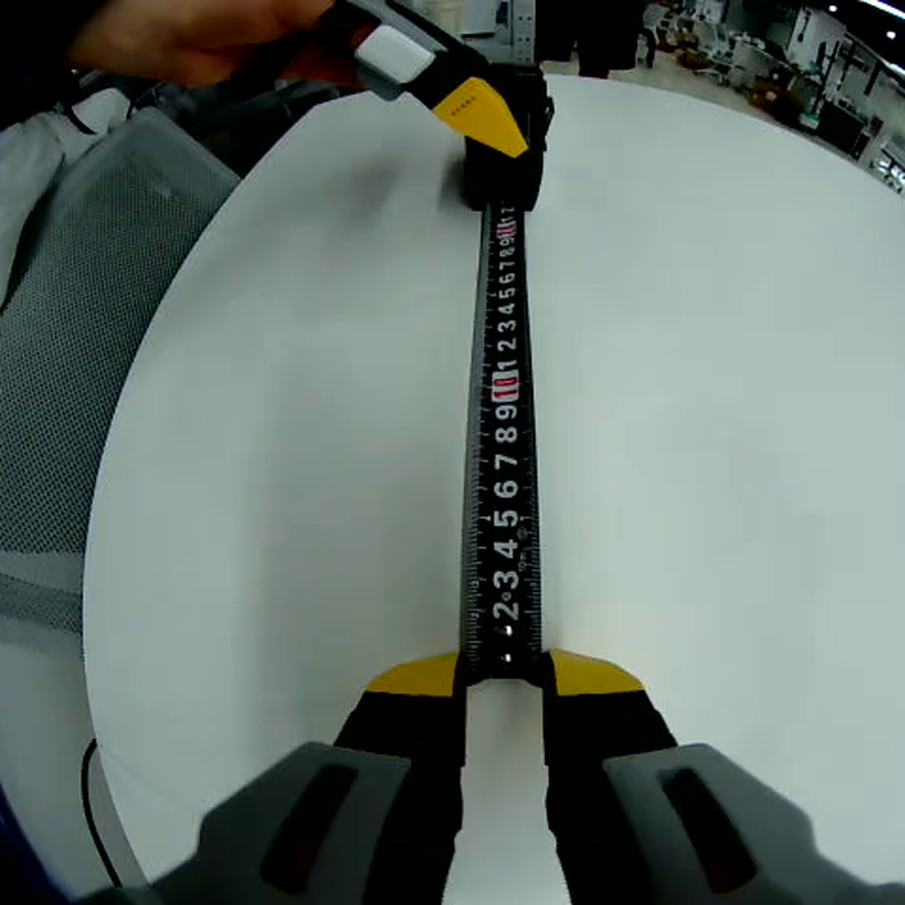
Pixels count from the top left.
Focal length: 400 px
width of the tape measure in scene - 2.4 centimetres.
distance from camera to the tape measure - 11.6 centimetres.
